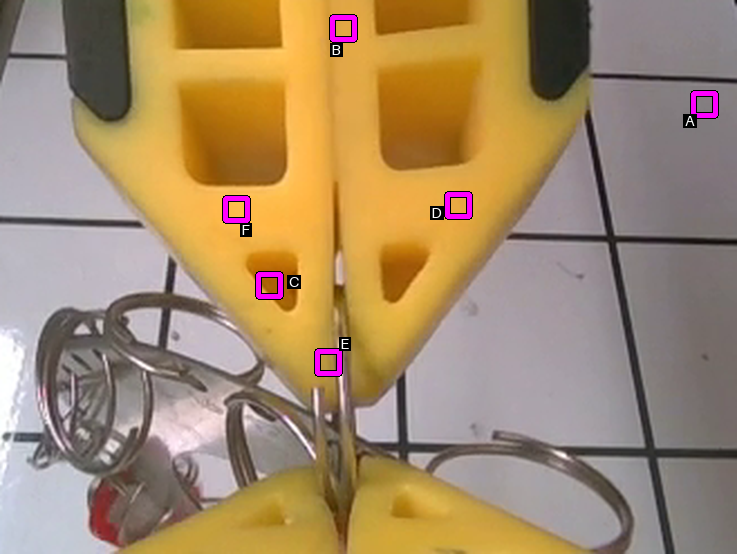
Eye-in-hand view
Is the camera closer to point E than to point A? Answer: Yes.
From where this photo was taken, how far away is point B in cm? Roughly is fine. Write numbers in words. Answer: Eight centimetres.
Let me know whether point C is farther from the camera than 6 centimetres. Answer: Yes.
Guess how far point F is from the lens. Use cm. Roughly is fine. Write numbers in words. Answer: Eight centimetres.
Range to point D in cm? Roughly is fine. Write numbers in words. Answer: Nine centimetres.
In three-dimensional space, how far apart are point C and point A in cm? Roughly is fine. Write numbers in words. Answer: Forty-two centimetres.
